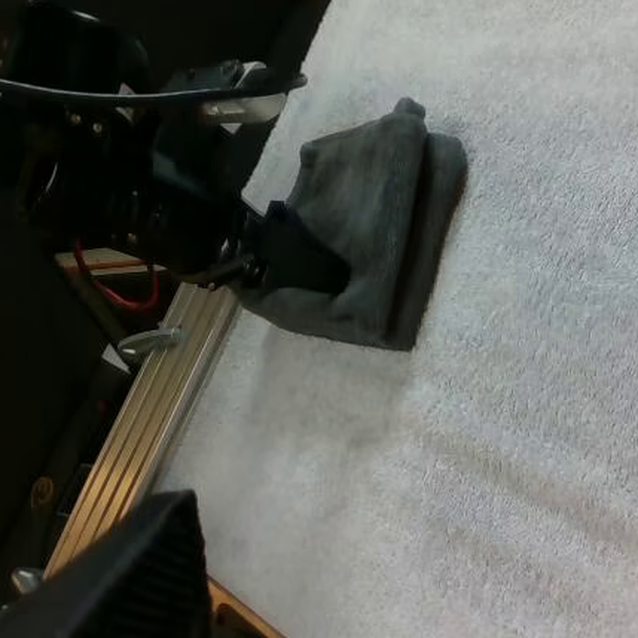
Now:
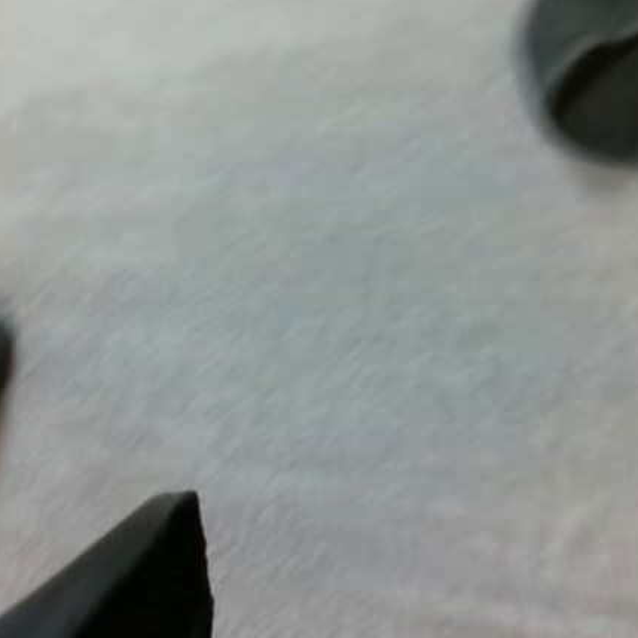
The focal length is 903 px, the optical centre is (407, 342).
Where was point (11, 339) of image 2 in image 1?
[467, 162]
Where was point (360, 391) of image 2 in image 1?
out of view
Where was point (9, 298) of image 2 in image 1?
[467, 124]
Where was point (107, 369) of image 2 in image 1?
[557, 194]
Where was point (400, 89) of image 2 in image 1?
out of view
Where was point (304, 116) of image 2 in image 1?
out of view
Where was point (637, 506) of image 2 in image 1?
out of view
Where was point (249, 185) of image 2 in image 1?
out of view
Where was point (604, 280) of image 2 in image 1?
out of view
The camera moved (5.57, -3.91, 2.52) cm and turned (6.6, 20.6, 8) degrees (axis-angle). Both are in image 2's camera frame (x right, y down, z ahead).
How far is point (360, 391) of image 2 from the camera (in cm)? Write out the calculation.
Match in image 1: out of view, so can't triangulate
Depth by eye ~ 45.3 cm
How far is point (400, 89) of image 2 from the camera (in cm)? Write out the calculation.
Match in image 1: out of view, so can't triangulate
Depth by eye ~ 51.8 cm
